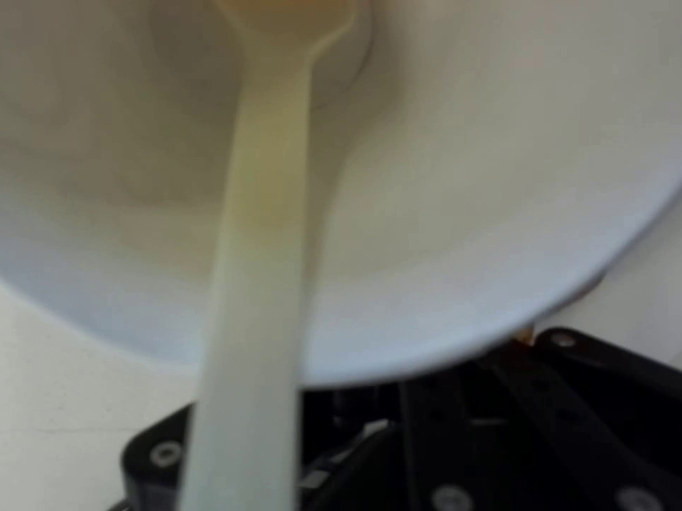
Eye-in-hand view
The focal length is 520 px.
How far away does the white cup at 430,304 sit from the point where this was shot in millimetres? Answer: around 67 mm
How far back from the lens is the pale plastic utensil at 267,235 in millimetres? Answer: around 65 mm
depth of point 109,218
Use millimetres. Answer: around 62 mm
